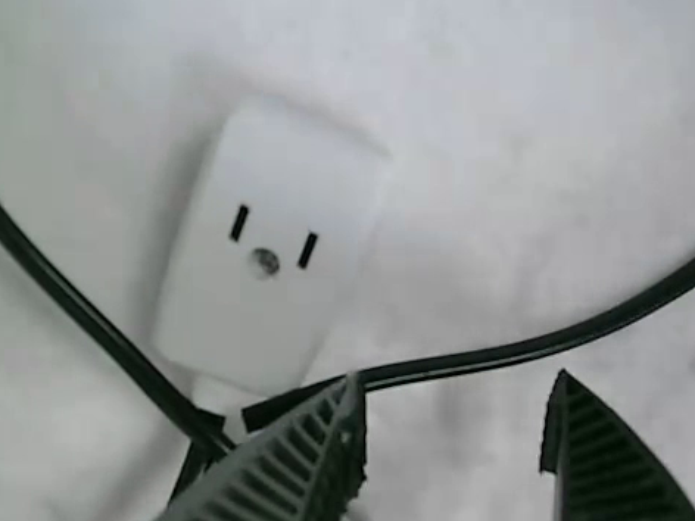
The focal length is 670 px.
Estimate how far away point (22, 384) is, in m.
0.130
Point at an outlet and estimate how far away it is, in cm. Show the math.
Location: (284, 203)
Opposite edges: (217, 377), (320, 117)
Apparent size = √((320 − 217)² + (377 − 117)²) = 280 px
Actual size ≈ 4.8 cm
Distance = focal length × actual size ÷ apparent size = 670 × 4.8 ÷ 280 = 11.5 cm
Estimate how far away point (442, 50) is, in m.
0.117
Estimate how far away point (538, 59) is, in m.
0.118
